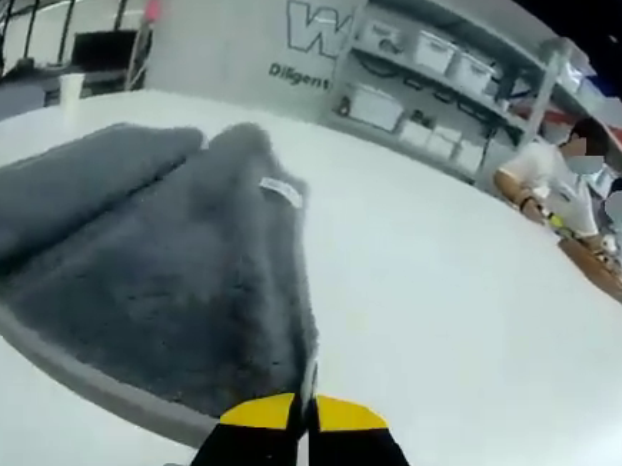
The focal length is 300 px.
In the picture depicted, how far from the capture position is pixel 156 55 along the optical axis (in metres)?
2.186

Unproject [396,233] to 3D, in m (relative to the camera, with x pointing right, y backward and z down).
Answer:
(0.104, -0.358, 0.000)

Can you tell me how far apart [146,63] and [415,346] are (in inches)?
113.86

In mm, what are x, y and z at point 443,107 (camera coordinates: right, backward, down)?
(1211, -2399, -1152)

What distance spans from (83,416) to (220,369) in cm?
7.2

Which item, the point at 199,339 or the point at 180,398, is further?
the point at 199,339

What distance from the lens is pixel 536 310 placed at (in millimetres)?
310

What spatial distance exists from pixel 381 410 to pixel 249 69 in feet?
9.084

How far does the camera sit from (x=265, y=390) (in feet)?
0.389

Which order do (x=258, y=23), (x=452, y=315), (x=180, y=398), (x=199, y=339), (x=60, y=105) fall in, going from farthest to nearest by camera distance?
(x=258, y=23)
(x=60, y=105)
(x=452, y=315)
(x=199, y=339)
(x=180, y=398)

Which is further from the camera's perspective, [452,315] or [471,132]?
[471,132]

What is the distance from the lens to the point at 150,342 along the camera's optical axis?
0.424ft

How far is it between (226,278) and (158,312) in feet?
0.164

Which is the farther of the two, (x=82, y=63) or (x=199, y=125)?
(x=82, y=63)

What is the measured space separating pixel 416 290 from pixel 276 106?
2585 millimetres

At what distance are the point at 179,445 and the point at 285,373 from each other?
5.9cm

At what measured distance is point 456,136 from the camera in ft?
7.154

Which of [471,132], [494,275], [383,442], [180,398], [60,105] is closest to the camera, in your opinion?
[383,442]

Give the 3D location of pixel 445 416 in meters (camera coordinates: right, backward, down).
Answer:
(0.083, -0.144, 0.108)

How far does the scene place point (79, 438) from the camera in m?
0.075

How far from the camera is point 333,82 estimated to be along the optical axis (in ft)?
6.097

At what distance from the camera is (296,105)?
2.508m

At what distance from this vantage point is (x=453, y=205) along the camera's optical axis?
620 millimetres
